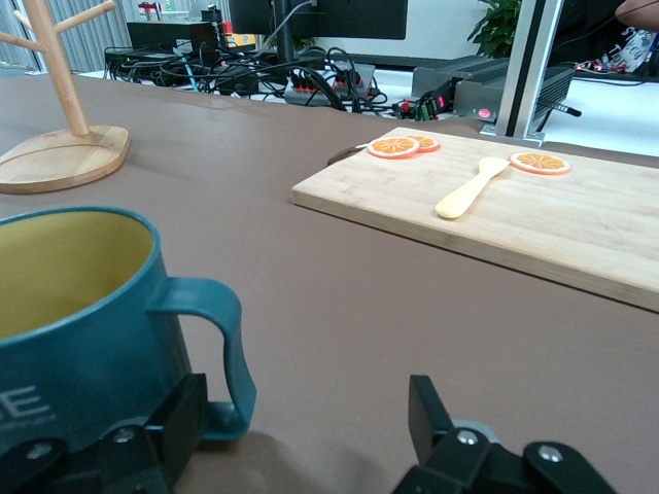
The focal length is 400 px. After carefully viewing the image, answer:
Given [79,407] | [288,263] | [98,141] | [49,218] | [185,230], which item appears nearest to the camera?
[79,407]

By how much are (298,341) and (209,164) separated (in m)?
0.317

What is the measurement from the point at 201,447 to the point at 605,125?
0.715m

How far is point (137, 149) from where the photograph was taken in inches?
20.61

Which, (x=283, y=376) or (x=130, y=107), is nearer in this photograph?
(x=283, y=376)

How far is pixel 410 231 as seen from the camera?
32.3 centimetres

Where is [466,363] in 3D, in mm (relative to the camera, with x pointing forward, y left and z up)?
(217, -73, -61)

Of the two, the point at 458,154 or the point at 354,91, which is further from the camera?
the point at 354,91

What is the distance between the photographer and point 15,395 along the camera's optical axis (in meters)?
0.110

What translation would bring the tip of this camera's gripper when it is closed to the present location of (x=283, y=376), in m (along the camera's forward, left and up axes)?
(0.047, 0.016, -0.004)

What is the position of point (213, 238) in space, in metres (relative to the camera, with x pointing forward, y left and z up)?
(0.333, 0.099, 0.011)

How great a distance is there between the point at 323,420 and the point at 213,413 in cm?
5.1

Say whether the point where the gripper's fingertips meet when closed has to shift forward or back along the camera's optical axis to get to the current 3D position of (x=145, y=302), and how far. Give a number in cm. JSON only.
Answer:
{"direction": "back", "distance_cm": 3.6}

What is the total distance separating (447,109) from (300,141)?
30.0 cm

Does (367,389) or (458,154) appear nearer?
(367,389)

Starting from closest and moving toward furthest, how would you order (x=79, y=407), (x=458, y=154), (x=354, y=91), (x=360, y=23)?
(x=79, y=407) → (x=458, y=154) → (x=354, y=91) → (x=360, y=23)

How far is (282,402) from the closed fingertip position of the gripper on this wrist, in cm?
3.9

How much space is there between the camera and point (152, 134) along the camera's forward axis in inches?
22.87

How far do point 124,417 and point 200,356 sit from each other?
0.089 meters

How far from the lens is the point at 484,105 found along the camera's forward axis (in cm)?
63.3

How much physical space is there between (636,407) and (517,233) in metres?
0.142

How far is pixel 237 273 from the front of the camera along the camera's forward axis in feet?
0.950

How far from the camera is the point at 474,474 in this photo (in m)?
0.094

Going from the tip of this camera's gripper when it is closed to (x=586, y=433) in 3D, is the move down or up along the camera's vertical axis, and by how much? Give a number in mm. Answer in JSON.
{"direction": "down", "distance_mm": 22}

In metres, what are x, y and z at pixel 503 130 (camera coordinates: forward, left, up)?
(0.529, -0.227, 0.162)

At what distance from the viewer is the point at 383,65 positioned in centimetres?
107.0

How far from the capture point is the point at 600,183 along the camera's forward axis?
379mm
